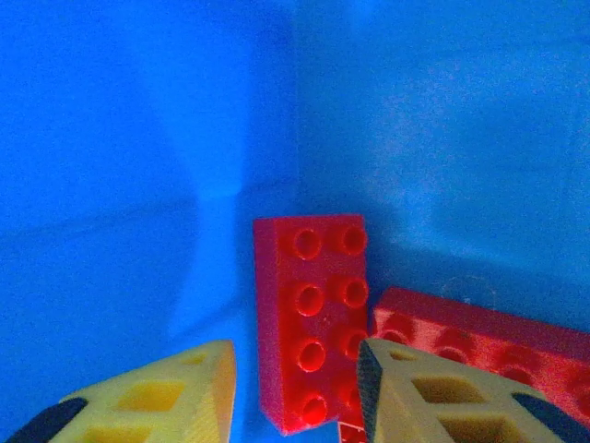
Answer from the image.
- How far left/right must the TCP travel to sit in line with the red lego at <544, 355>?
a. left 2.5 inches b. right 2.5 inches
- b.
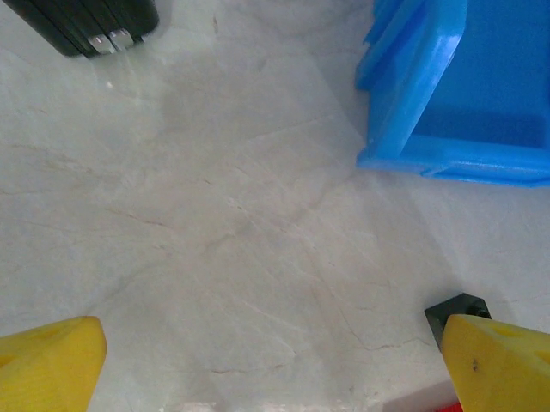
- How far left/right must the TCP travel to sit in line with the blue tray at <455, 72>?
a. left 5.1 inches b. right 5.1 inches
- b.
